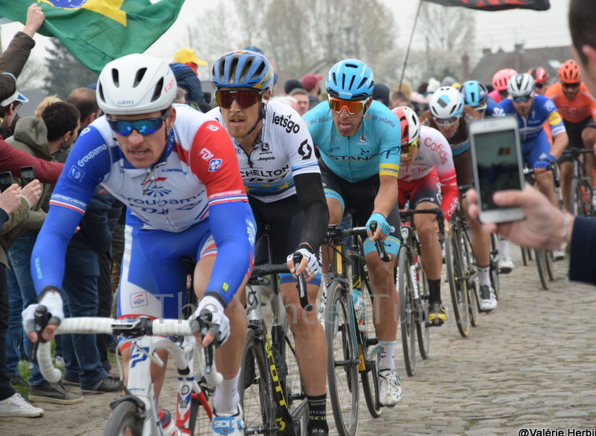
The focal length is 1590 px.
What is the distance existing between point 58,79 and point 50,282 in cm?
6877

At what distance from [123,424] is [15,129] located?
266 inches

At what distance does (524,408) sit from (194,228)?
4.47m

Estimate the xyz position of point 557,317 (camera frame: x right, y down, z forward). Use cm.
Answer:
(310, 119, 1905)

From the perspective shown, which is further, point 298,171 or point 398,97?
point 398,97

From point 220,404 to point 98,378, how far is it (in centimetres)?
593

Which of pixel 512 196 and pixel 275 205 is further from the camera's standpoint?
pixel 275 205

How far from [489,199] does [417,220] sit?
444 inches

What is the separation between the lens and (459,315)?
57.0 feet

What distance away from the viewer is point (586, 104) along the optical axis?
92.0ft

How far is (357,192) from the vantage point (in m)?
13.3

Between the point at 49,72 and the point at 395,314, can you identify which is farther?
the point at 49,72

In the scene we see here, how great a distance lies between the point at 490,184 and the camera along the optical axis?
4.32 metres

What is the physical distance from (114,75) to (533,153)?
54.4 ft

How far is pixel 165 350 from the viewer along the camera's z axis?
7.55 m

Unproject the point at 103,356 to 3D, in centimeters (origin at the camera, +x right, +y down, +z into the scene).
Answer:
(-182, 130, 1490)

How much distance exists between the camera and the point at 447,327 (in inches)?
757

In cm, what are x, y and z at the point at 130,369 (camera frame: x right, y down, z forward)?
(-72, 65, 680)

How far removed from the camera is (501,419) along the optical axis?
1150cm

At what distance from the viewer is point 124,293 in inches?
309

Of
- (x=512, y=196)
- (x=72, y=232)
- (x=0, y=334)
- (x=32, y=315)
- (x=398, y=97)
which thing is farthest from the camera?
(x=398, y=97)

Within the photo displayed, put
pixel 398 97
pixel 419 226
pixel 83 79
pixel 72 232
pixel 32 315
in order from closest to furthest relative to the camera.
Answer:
pixel 32 315 → pixel 72 232 → pixel 419 226 → pixel 398 97 → pixel 83 79

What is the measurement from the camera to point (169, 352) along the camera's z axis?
24.4 feet
